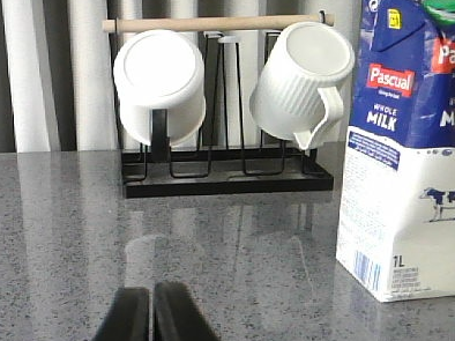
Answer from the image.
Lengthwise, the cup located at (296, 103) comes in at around 4.7 inches.
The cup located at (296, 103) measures 3.2 inches across.
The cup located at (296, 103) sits 21.6 inches from the camera.
